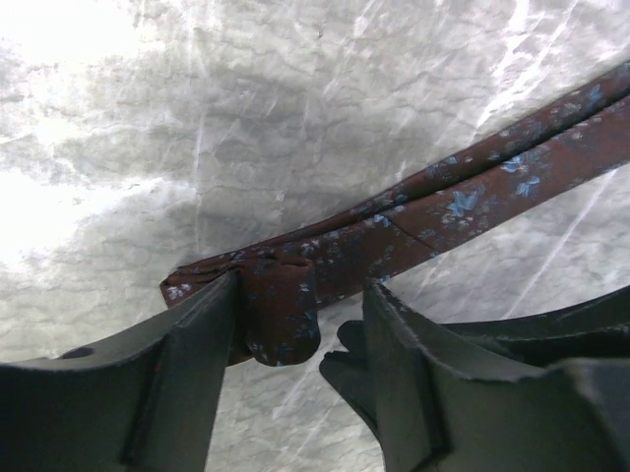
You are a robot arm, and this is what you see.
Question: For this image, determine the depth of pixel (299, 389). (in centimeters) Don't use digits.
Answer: Twenty centimetres.

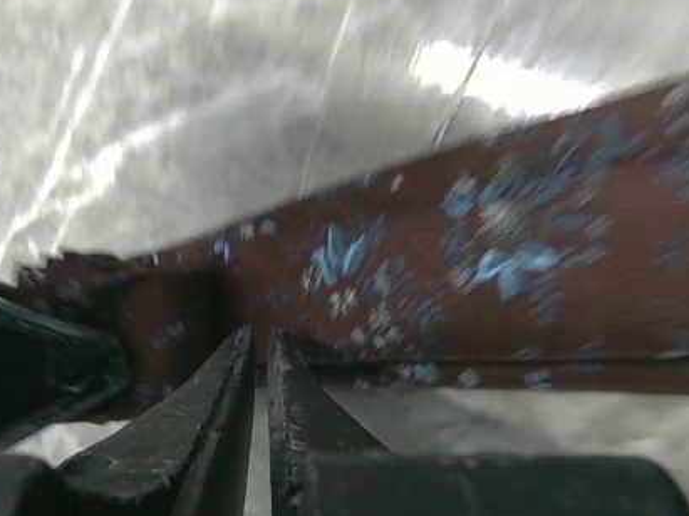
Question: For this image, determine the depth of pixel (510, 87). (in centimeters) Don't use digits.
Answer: Fourteen centimetres.

